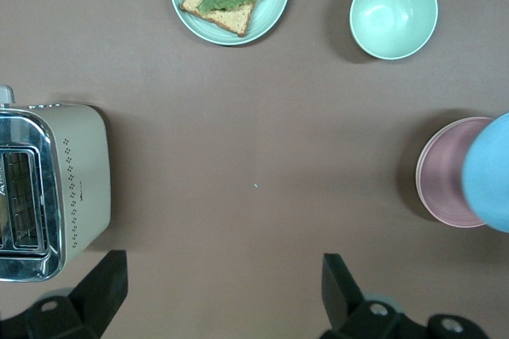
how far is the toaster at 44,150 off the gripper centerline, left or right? 10.2 in left
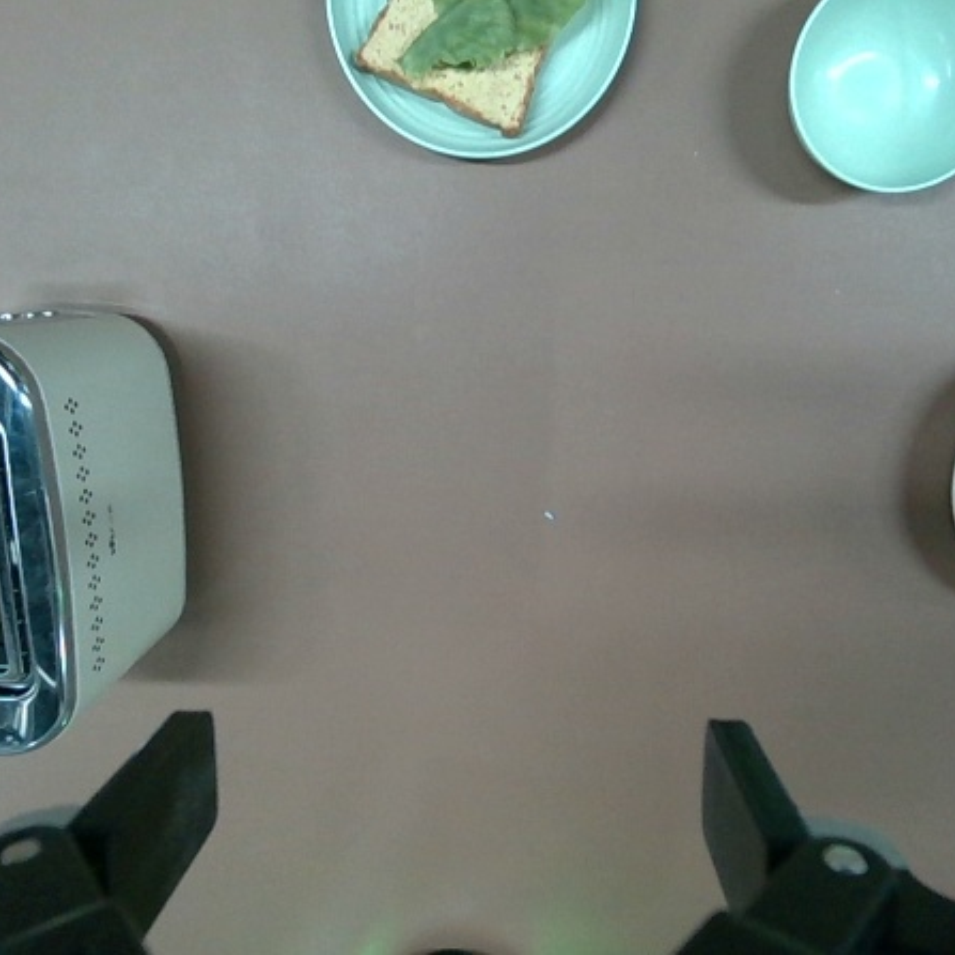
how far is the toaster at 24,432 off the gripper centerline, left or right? 9.8 in left
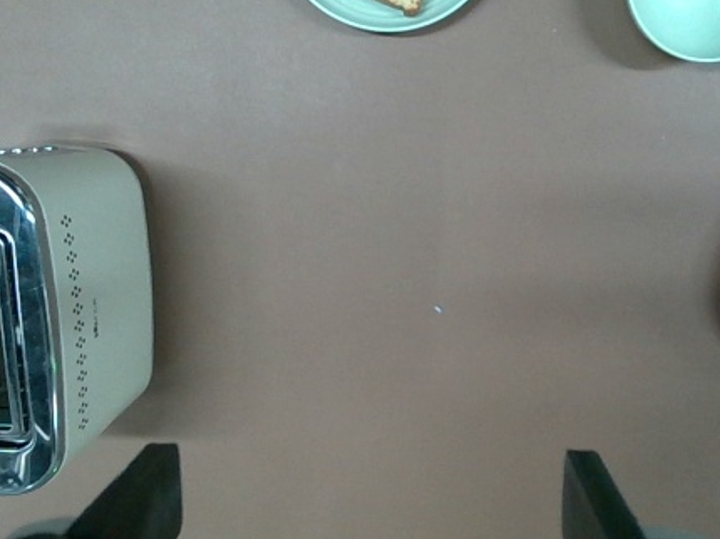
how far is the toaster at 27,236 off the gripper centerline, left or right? 9.9 in left
